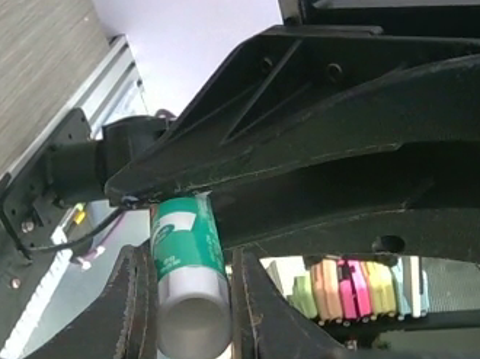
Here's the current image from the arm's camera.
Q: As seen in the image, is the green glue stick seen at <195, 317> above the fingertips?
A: No.
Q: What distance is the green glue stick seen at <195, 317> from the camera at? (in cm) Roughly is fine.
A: Around 13 centimetres.
